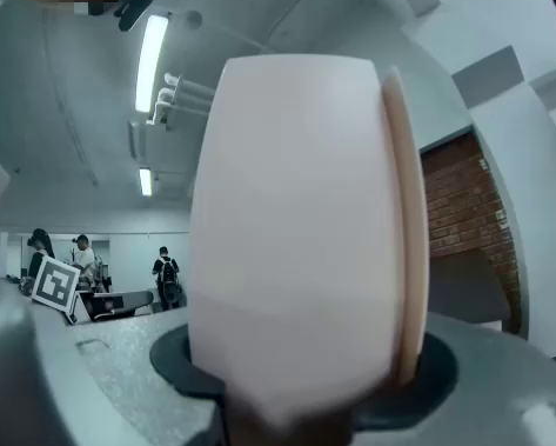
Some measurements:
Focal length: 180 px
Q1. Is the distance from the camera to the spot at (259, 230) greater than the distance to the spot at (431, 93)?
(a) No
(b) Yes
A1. (a)

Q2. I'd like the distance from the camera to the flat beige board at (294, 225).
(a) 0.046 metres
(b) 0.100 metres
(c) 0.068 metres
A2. (c)

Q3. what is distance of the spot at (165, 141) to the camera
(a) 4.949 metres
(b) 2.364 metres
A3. (b)

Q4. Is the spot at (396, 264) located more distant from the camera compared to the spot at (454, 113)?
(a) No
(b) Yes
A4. (a)

